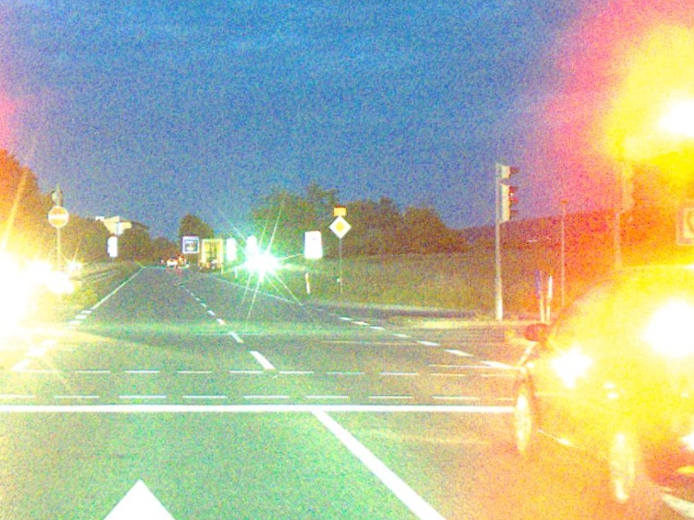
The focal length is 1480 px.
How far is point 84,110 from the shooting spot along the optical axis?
44.8 meters

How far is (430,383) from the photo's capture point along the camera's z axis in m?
18.7

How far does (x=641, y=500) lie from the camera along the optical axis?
9.02m

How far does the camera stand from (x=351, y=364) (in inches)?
868

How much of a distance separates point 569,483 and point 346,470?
1.56 metres

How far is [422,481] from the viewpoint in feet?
33.9

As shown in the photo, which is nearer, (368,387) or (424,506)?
(424,506)

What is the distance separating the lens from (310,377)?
1929 cm

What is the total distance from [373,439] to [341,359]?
34.7 feet

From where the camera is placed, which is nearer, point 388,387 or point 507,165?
point 388,387

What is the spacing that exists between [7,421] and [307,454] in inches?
134

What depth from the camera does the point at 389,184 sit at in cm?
5672

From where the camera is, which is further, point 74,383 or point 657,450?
point 74,383

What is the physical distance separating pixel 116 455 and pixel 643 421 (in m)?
4.22

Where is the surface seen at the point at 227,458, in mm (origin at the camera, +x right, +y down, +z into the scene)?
(-915, 1445, 11296)

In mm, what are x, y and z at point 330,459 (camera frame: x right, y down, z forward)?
(-124, 1440, 11256)

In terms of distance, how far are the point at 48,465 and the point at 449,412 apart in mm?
5439

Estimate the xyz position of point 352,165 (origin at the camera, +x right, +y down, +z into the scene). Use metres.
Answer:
(0.17, -3.42, 56.77)

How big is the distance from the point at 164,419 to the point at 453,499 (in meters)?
4.82

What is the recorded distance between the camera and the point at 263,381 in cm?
1857

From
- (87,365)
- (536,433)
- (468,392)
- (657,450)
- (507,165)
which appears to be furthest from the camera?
(507,165)

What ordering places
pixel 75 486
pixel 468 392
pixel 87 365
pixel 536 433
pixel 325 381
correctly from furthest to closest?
pixel 87 365
pixel 325 381
pixel 468 392
pixel 536 433
pixel 75 486

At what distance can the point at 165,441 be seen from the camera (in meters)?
12.3
